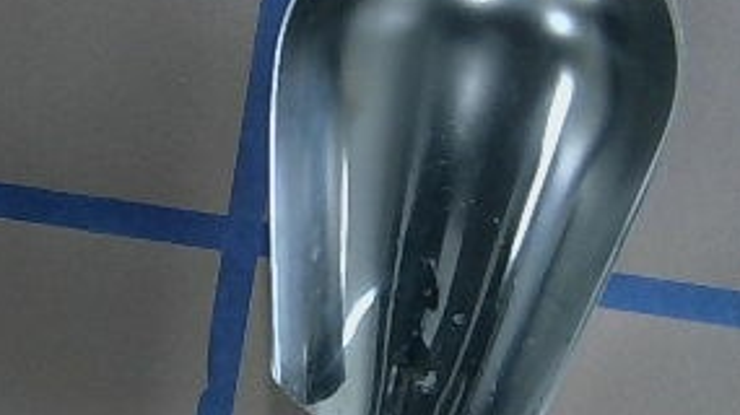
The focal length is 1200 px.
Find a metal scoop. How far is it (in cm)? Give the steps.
Position in the image: (479, 71)
Edge pixels: (285, 22), (676, 46)
Apparent size = √((676 − 285)² + (46 − 22)²) = 392 px
Actual size ≈ 9.3 cm
Distance = focal length × actual size ÷ apparent size = 1200 × 9.3 ÷ 392 = 28.5 cm
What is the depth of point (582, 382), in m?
0.328
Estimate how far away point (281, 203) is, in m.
0.309
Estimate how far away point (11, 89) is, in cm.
34.2
